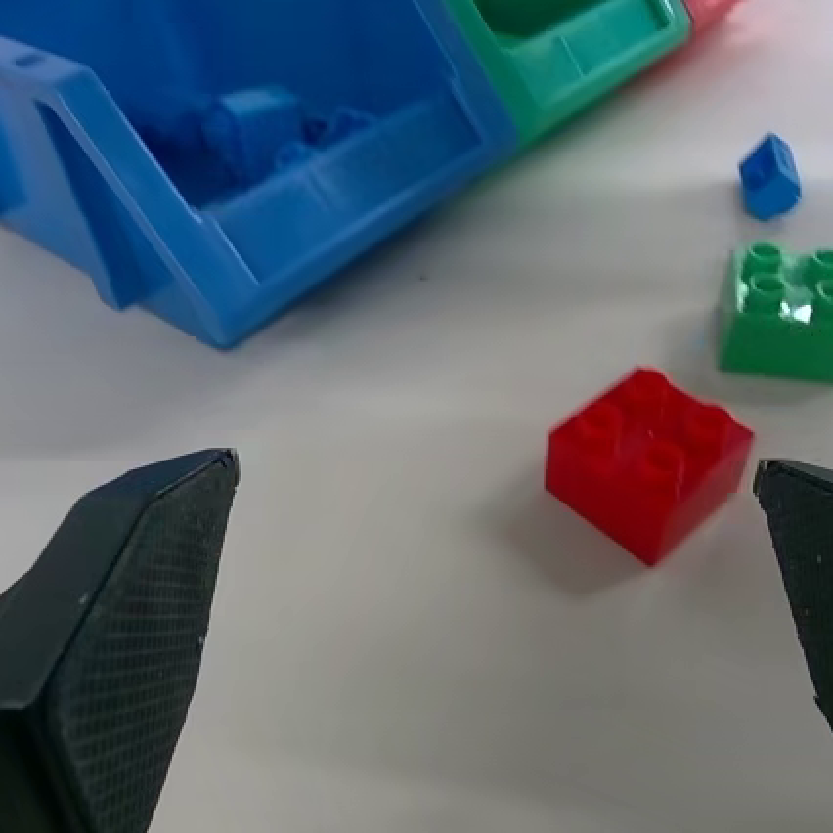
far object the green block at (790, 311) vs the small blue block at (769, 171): small blue block
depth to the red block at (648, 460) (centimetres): 16
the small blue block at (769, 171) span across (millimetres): 20
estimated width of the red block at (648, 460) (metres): 0.04
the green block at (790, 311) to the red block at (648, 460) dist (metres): 0.07
